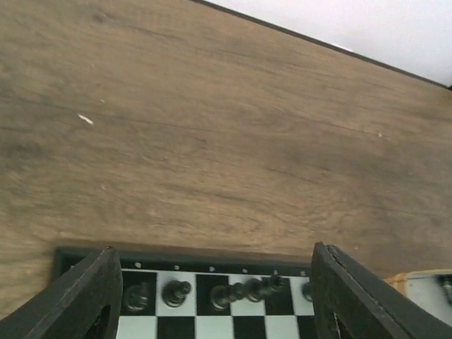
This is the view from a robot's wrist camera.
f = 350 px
<question>Fingertips: closer than 13 cm to the pawn at column 174, row 293? Reply YES or NO.</question>
<answer>NO</answer>
